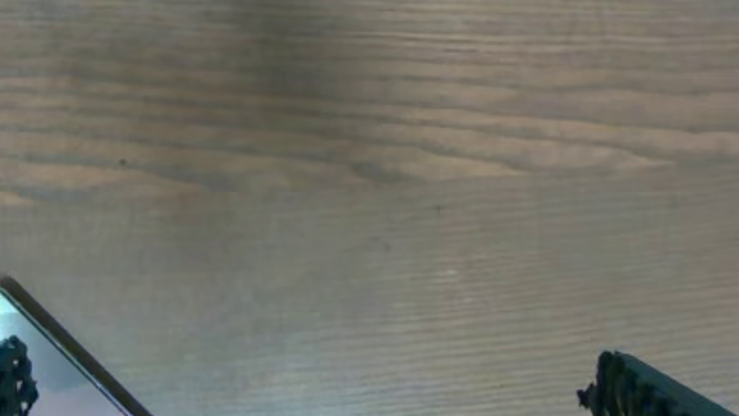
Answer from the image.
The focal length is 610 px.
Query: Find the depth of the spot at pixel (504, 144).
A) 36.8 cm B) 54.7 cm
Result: A
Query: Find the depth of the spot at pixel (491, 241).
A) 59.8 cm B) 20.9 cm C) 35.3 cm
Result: C
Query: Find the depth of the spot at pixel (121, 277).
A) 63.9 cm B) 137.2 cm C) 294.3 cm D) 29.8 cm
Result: D
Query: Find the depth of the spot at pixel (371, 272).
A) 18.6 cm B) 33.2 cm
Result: B
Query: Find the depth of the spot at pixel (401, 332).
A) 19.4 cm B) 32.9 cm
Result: B
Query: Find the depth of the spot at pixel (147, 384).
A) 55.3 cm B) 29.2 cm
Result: B
